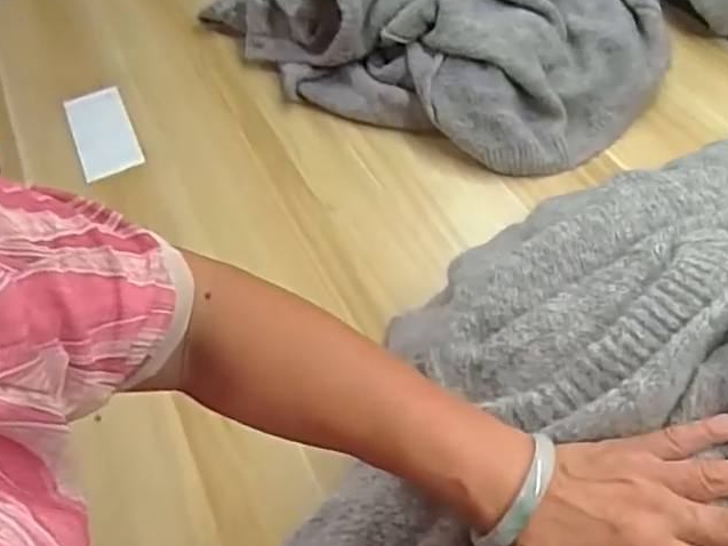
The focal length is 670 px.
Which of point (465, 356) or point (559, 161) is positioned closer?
point (465, 356)

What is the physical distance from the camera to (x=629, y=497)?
1.138ft

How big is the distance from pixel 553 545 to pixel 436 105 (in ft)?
1.925

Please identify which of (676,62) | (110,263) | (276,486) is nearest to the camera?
(110,263)

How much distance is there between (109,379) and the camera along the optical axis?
32.7 cm

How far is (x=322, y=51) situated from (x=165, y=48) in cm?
29.0

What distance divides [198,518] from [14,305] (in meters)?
0.449

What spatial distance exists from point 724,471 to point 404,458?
0.563ft

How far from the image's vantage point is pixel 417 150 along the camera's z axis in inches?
34.33

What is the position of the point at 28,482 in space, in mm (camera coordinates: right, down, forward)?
(-137, 85, 311)

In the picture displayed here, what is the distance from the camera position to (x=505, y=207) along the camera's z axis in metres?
0.778

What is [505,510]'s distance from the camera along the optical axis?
356 millimetres

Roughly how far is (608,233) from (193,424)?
1.449 ft

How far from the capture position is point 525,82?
79.3 cm

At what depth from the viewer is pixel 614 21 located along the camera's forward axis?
85.6 cm

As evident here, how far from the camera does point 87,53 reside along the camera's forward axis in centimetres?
108.4

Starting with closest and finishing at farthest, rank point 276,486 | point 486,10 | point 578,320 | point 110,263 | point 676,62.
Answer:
1. point 110,263
2. point 578,320
3. point 276,486
4. point 486,10
5. point 676,62

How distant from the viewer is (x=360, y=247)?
807 mm

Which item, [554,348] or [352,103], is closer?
[554,348]

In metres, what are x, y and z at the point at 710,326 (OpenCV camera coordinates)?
(0.205, 0.032, 0.379)

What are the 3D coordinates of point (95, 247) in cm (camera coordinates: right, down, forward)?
(-11.7, -1.3, 31.9)

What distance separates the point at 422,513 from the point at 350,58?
0.616 meters

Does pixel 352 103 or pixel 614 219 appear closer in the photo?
pixel 614 219
